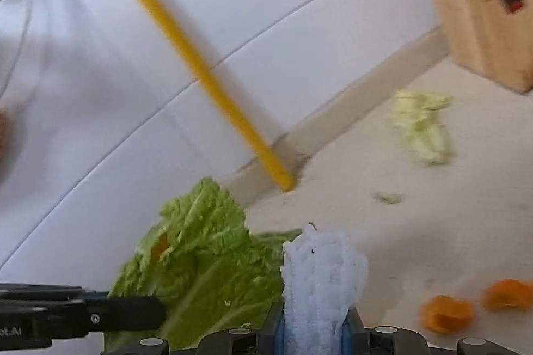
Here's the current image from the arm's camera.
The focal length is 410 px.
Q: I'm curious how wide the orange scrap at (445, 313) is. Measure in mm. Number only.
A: 25
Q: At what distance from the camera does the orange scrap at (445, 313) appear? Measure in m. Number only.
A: 0.247
